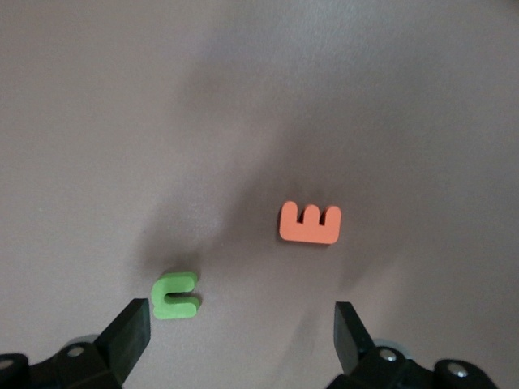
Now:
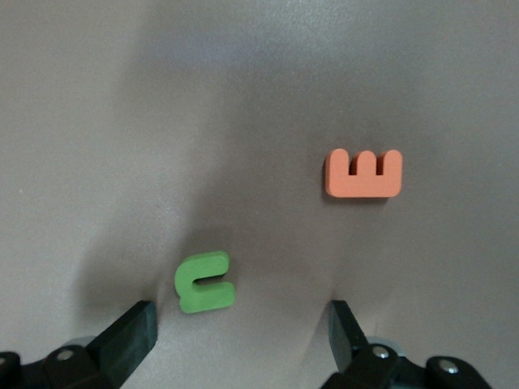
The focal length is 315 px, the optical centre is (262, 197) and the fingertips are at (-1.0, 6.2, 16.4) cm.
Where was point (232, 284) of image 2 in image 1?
[197, 300]
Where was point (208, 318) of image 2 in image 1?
[176, 324]
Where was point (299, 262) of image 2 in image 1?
[254, 288]
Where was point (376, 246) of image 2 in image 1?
[317, 282]
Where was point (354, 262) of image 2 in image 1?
[300, 292]
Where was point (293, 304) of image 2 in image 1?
[247, 320]
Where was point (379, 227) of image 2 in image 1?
[320, 266]
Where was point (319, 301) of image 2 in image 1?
[270, 320]
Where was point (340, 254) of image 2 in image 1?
[288, 285]
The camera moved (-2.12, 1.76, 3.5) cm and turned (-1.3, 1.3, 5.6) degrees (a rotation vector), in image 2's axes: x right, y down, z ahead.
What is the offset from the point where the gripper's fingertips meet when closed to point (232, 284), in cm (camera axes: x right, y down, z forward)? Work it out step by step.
Match in image 1: (197, 300)
Lens distortion: small
With the camera's turn undone = (197, 300) rotated by (1.3, -1.3, -5.6) degrees = (200, 299)
Shift in x = 200 − 232 = -32 px
Pixels from centre = 200 − 262 = -62 px
Depth = (focal length × move right − pixels from centre × move ahead) / shift = (315 × (-2.12) − (-62) × 3.5) / (-32) = (-667.8 − (-217)) / (-32) = -450.8 / (-32) = 14.1 cm
Right of the camera = (x − centre x) × depth / focal length = (232 − 262) × 14.1 / 315 = -1.3 cm
Down from the camera = (y − centre y) × depth / focal length = (284 − 197) × 14.1 / 315 = 3.9 cm
From the fingertips = (right, down, depth) − fingertips = (-1.3, 3.9, 14.1) − (-1.0, 6.2, 16.4) = (-0.3, -2.3, -2.3) cm
Would closing now pinch that exact spot? no
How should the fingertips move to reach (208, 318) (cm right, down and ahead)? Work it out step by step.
Match in image 1: (176, 324)
Lens distortion: small
With the camera's turn undone = (176, 324) rotated by (1.3, -1.3, -5.6) degrees = (182, 325)
Shift in x = 182 − 208 = -26 px
Pixels from centre = 182 − 262 = -80 px
Depth = (focal length × move right − pixels from centre × move ahead) / shift = (315 × (-2.12) − (-80) × 3.5) / (-26) = (-667.8 − (-280)) / (-26) = -387.8 / (-26) = 14.9 cm
Right of the camera = (x − centre x) × depth / focal length = (208 − 262) × 14.9 / 315 = -2.6 cm
Down from the camera = (y − centre y) × depth / focal length = (318 − 197) × 14.9 / 315 = 5.7 cm
From the fingertips = (right, down, depth) − fingertips = (-2.6, 5.7, 14.9) − (-1.0, 6.2, 16.4) = (-1.6, -0.5, -1.5) cm
Would closing now pinch that exact spot? yes
